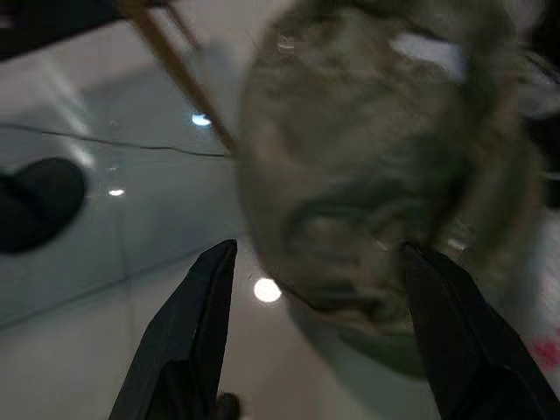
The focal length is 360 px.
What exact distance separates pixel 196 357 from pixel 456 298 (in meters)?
0.056

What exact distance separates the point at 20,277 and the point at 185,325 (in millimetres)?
1102

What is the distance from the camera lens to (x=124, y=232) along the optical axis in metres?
0.948

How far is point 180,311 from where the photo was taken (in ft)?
0.248

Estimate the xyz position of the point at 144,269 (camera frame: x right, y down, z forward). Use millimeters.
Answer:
(-334, 158, 883)

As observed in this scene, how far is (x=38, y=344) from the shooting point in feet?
2.746

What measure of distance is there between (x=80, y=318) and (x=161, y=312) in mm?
923

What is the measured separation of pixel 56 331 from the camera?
84.3 cm

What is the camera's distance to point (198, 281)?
8.5 centimetres

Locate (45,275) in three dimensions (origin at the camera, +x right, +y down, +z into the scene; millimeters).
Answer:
(-613, 183, 928)

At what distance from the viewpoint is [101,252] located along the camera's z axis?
36.55 inches

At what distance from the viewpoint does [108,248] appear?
931 millimetres

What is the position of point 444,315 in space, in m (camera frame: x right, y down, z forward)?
(0.038, 0.025, 0.081)

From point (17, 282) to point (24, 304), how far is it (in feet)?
0.240

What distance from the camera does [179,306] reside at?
7.7 cm

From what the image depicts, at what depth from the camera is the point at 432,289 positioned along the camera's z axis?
0.088 m

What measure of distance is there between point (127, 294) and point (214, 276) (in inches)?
34.25
